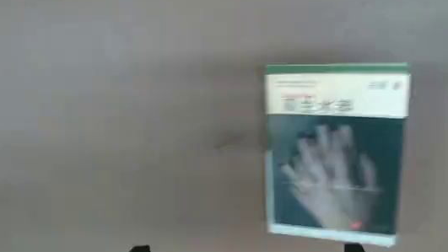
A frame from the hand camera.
1. How far away is the book at (x=336, y=154) from the hand's fingertips, in metres? Leave out the unit.
0.280
